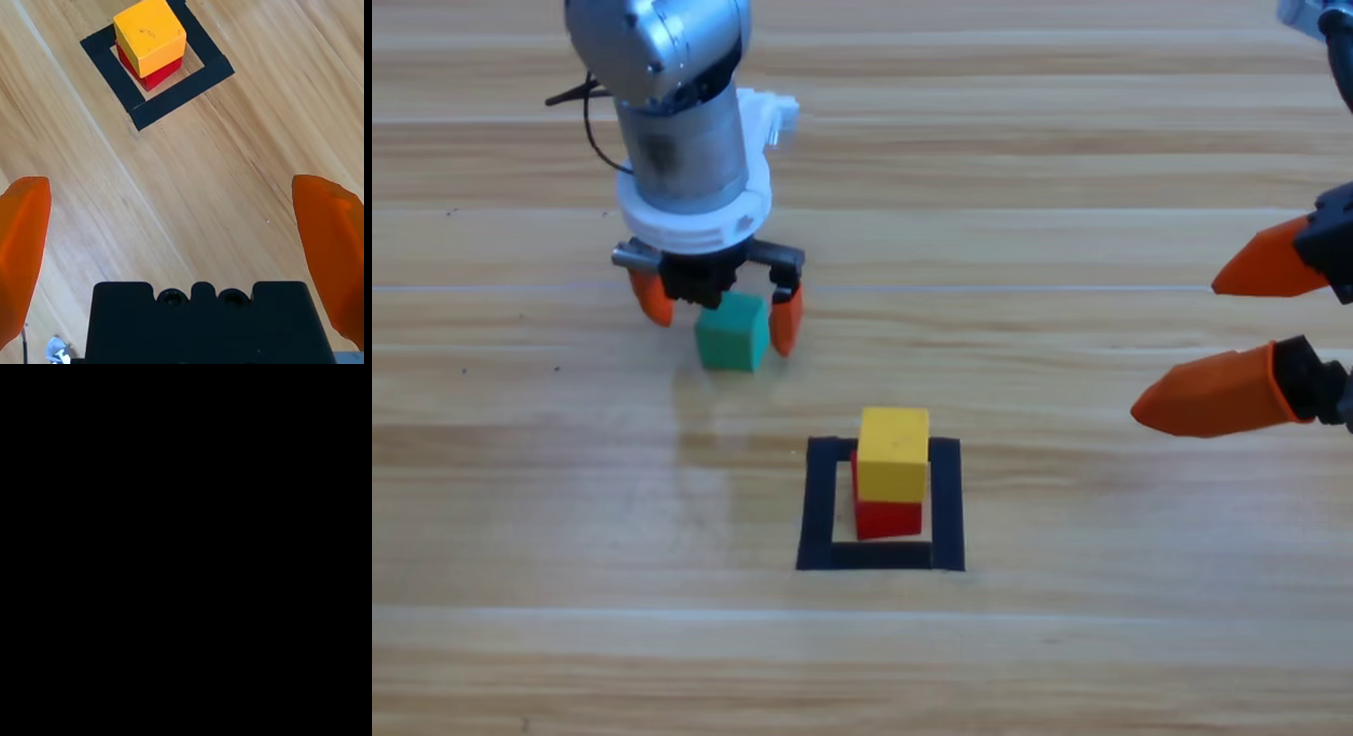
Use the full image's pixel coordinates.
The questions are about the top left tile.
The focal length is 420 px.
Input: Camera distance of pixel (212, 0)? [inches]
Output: 15.4 inches
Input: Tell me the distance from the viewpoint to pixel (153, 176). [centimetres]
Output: 36.4 centimetres
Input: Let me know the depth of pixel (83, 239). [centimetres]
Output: 35.4 centimetres
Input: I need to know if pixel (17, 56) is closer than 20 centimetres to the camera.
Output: nope
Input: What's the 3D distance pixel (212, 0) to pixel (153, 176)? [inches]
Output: 6.9 inches
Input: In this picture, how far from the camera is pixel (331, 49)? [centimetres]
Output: 38.9 centimetres
